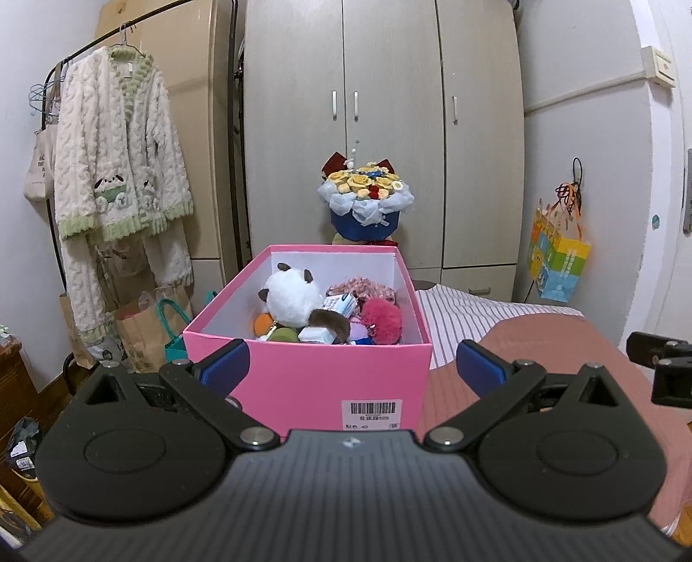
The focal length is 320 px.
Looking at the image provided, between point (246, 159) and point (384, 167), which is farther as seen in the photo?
point (246, 159)

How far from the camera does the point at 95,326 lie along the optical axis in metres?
0.74

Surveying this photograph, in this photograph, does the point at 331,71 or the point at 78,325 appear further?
the point at 331,71

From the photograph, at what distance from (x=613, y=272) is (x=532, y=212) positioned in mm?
510

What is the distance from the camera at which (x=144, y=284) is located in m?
1.21

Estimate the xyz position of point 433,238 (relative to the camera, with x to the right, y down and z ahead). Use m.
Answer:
(0.304, -0.098, 1.139)

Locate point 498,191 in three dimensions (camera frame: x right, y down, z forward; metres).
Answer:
(0.557, -0.280, 1.096)

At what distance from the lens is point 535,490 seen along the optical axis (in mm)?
39

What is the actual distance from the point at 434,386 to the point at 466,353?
242 mm

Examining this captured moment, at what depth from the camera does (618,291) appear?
0.60 m

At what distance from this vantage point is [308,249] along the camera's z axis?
0.49 meters

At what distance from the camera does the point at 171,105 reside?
3.339 ft

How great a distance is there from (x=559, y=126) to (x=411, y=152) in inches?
21.20

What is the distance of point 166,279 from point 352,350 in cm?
114.2

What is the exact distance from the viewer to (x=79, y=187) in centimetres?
61.7

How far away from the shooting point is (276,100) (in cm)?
96.2

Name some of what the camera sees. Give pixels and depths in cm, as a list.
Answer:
- pink box [302,381]: 23.9 cm
- white cardigan [116,172]: 74.1 cm
- white panda plush [292,300]: 38.0 cm
- wardrobe [381,129]: 101.2 cm
- flower bouquet [366,202]: 81.3 cm
- red fluffy ball [383,320]: 39.8 cm
